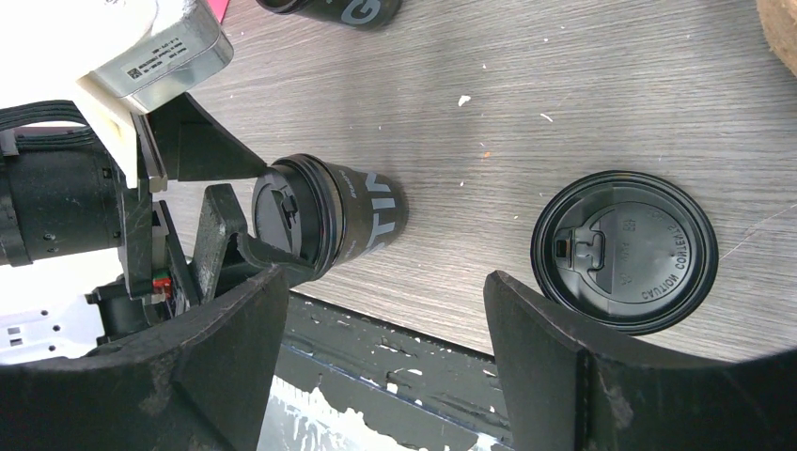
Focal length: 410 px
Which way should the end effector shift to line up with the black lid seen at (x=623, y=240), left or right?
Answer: right
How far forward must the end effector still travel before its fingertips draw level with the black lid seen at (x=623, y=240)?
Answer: 6.2 cm
